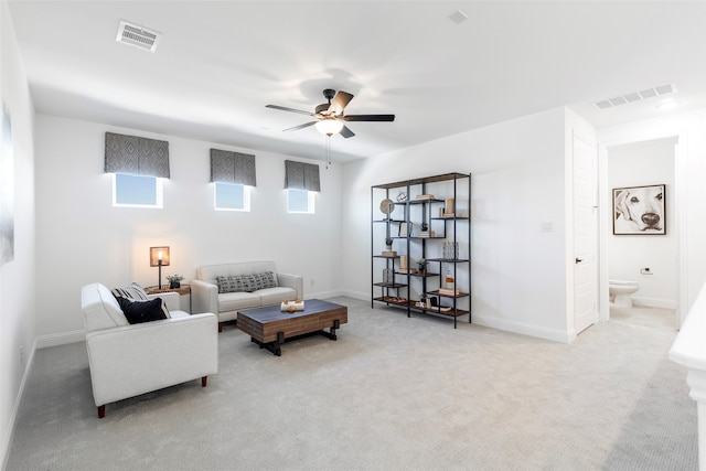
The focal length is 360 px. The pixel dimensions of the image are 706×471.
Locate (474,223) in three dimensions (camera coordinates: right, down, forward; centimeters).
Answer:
(169, -17, 498)

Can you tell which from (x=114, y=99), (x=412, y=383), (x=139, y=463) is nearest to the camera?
(x=139, y=463)

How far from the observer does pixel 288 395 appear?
9.29 feet

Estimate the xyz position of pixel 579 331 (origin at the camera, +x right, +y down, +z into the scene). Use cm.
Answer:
(279, 118, 441)

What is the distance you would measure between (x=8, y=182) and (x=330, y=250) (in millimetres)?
5124

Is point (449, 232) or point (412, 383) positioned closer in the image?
point (412, 383)

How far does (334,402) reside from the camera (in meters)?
2.71

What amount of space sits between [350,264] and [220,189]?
2.76 metres

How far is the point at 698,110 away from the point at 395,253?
4061 mm

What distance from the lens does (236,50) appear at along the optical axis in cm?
279

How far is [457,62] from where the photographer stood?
9.85 ft

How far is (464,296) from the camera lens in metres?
4.89

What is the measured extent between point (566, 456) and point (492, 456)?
419 mm

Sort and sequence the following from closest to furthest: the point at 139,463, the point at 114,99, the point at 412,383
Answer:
the point at 139,463, the point at 412,383, the point at 114,99

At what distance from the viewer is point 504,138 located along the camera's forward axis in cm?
461

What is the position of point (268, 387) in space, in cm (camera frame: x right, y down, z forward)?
(-70, 126, 297)

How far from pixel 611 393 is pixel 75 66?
5153 millimetres

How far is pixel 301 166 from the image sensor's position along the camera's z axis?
6.58 metres

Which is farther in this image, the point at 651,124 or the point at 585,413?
the point at 651,124

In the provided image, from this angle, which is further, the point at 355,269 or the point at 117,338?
the point at 355,269

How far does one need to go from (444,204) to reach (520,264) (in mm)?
1438

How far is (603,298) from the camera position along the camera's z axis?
4980 mm

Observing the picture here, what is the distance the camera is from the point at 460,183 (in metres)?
5.16
